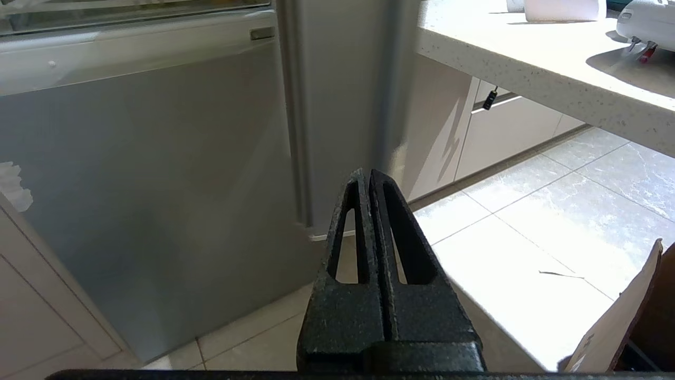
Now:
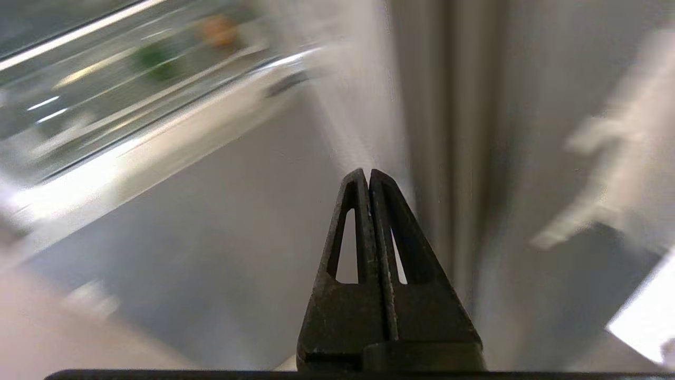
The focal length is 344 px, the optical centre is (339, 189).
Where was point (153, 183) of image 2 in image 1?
[111, 78]
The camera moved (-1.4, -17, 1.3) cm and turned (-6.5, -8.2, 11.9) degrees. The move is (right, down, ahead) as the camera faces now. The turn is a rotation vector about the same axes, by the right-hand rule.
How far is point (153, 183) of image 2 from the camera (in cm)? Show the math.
Same point in image 1: (111, 78)
Lens distortion: small
Without the rotation = (111, 78) rotated by (6.5, 8.2, -11.9) degrees = (149, 88)
Parallax in y = 88 − 183 = -95 px
Pixels from centre = 88 − 189 = -101 px
Depth = (focal length × move down − pixels from centre × move ahead) ÷ parallax = (344 × (-17) − (-101) × 1.3) ÷ (-95) = (-5848 − (-131.3)) ÷ (-95) = -5716.7 ÷ (-95) = 60.2 cm
